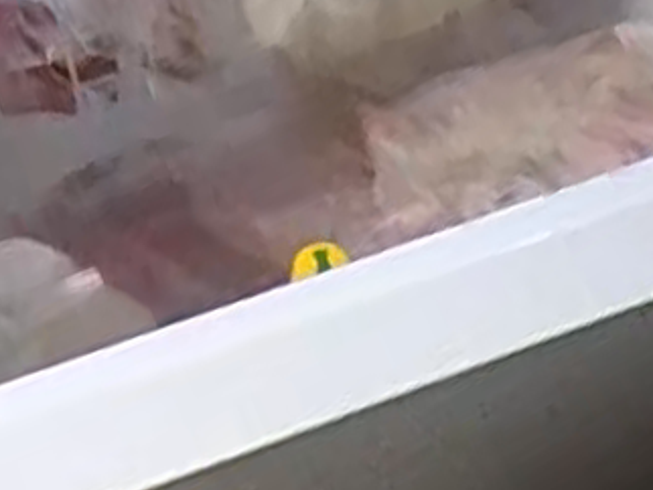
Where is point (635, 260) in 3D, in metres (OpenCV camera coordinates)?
(0.123, 0.006, 0.540)

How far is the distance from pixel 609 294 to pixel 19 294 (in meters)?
0.355

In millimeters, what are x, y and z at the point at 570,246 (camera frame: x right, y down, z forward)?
(99, 0, 552)

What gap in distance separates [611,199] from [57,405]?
0.244m

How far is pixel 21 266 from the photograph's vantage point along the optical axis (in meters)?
0.764

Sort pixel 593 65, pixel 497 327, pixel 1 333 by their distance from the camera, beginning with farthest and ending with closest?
pixel 593 65 → pixel 1 333 → pixel 497 327

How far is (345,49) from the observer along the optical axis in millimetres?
895

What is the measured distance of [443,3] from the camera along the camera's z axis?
2.938 feet

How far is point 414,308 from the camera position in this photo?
0.552 meters

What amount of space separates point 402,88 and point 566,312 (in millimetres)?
465

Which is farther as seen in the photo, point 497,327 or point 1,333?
point 1,333

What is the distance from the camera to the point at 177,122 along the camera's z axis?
1051 millimetres

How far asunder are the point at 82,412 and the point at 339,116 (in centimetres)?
47.6

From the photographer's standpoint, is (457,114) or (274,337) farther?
(457,114)

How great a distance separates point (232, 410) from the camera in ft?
1.809

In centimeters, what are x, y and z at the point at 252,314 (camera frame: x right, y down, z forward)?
(-3.0, 2.9, 56.9)

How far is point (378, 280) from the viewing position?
0.563 meters

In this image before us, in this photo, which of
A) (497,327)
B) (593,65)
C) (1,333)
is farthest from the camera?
(593,65)

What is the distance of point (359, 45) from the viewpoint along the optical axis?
0.888m

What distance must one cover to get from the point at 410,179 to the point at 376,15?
0.356ft

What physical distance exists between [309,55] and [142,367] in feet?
1.276

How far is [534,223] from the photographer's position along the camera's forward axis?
57.5 centimetres
